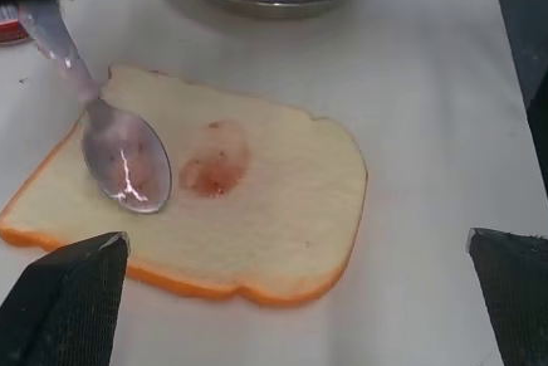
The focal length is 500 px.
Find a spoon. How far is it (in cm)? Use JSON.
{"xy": [126, 159], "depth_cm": 19.9}
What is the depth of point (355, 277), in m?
0.189
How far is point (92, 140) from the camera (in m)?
0.198
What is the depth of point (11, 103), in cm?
23.8
